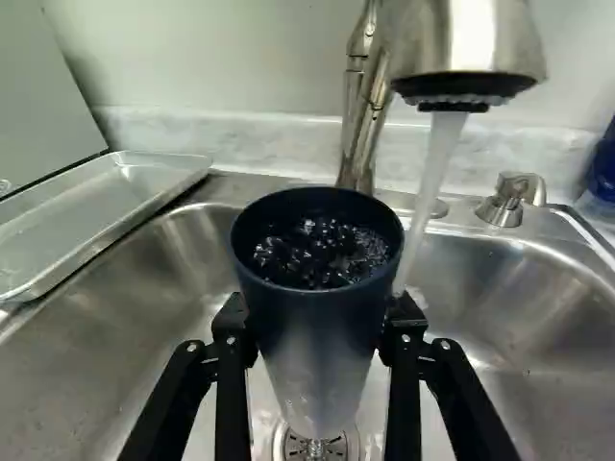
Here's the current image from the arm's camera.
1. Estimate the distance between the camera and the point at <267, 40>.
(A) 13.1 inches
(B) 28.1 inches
A
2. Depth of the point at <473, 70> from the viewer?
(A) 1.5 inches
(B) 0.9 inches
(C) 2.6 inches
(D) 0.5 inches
C
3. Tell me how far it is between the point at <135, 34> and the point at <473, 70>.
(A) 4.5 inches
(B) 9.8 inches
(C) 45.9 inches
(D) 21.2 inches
D
